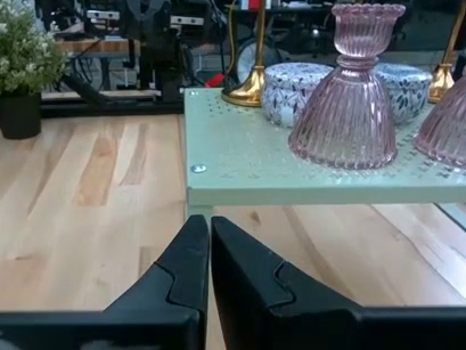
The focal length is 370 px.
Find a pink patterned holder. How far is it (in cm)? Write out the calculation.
Position in the image: (343, 133)
Endpoints: (341, 166), (350, 5)
Size in the image = √((350 − 341)² + (166 − 5)²) = 161 px
True size ≈ 9.5 cm
Depth = focal length × true size ÷ size in the image = 370 × 9.5 ÷ 161 = 21.8 cm
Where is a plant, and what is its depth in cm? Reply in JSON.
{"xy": [1, 56], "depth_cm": 53.4}
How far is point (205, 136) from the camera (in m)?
0.28
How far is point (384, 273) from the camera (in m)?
0.34
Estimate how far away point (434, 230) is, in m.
0.39
